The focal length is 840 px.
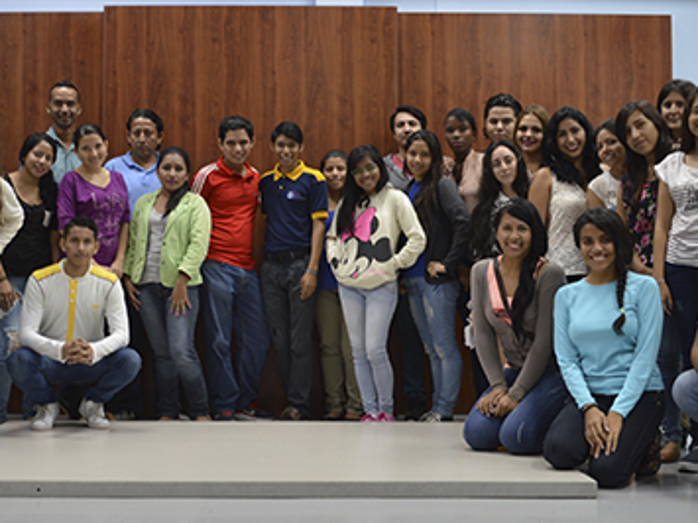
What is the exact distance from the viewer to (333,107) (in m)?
4.96

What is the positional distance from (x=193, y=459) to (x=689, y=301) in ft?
6.44

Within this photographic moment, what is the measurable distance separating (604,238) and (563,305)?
0.92 feet

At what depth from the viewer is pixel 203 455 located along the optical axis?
3033 mm

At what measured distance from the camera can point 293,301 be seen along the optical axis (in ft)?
14.8

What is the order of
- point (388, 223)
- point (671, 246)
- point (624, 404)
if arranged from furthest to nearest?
point (388, 223) > point (671, 246) > point (624, 404)

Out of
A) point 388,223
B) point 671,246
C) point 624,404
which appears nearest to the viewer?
point 624,404

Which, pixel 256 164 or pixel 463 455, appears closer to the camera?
pixel 463 455

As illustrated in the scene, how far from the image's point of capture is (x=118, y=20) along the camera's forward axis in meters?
4.83

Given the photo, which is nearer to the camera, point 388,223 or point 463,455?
point 463,455

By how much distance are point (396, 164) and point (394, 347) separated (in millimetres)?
1040

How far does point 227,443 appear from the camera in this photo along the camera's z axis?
10.9 feet

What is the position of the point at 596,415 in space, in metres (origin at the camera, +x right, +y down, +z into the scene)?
(0.81, 0.51, 2.85)

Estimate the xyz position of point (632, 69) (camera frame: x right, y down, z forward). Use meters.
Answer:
(1.73, -1.18, 5.34)

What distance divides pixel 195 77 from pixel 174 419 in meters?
2.00

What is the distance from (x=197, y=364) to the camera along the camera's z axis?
4.32m

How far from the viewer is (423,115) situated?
16.0 ft

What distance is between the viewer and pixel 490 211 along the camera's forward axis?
4.26 m

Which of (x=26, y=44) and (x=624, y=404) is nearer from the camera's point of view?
(x=624, y=404)

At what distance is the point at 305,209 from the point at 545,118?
1322 millimetres

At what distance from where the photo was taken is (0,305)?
12.7 feet

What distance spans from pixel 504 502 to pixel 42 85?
3.76 metres

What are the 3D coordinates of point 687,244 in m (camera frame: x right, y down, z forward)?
(1.28, -0.06, 3.34)
